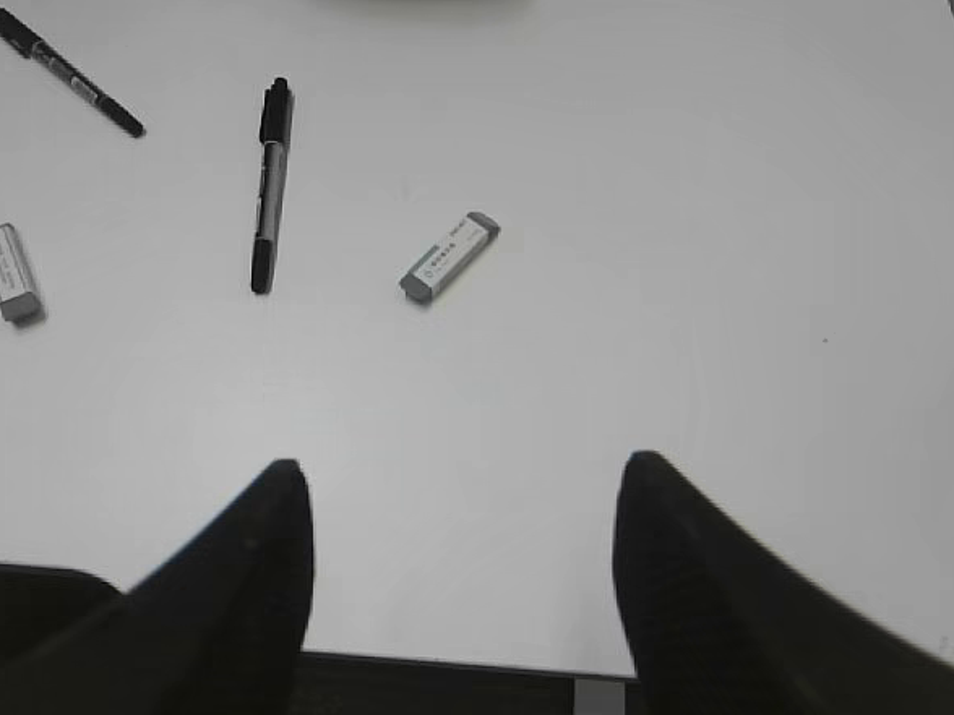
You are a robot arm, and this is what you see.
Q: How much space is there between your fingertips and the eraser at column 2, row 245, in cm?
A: 35.7 cm.
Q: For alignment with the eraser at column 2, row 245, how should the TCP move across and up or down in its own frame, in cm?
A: 21.9 cm left, 4.0 cm down.
